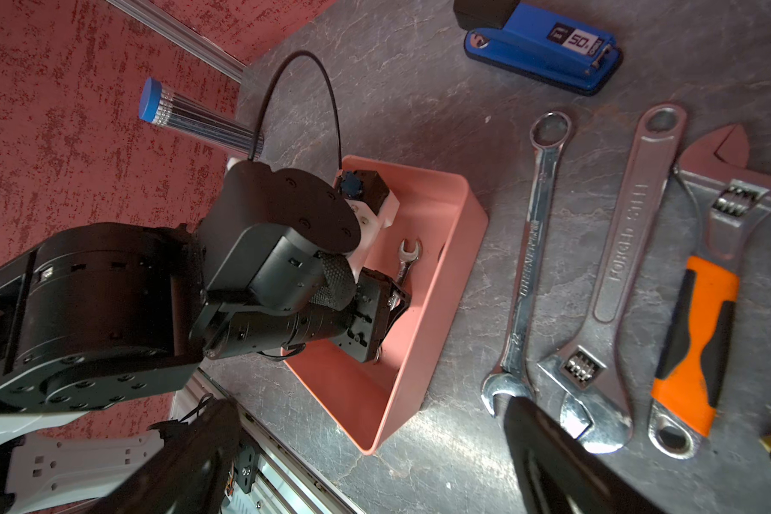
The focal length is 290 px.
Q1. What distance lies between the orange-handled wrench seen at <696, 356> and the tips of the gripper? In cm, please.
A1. approx 22.7 cm

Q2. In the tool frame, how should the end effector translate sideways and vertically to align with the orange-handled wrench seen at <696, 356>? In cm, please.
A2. Shift 20.8 cm right and 4.9 cm down.

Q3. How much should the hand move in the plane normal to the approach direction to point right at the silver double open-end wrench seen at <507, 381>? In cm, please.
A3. Go 12.3 cm right and 12.1 cm down.

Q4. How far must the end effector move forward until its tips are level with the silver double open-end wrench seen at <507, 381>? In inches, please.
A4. About 4.7 in.

